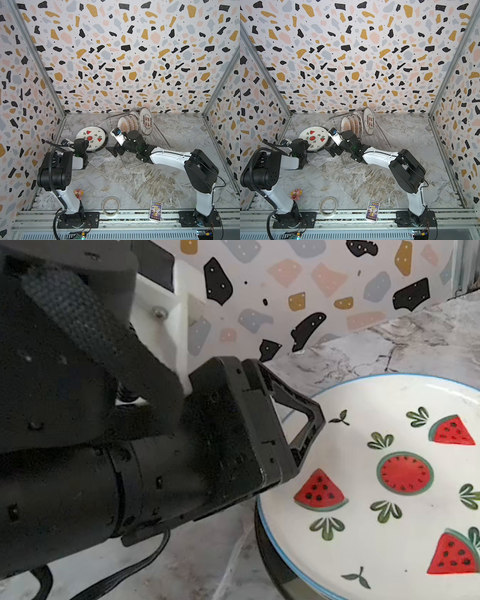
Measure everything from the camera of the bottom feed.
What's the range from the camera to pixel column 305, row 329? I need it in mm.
around 591 mm
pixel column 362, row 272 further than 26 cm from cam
yep
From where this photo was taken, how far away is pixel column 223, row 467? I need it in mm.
around 253 mm
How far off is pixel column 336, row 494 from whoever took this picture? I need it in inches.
around 12.4 in
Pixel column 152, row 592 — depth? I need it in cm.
around 32.8 cm
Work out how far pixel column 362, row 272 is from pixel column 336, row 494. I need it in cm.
around 34.3 cm
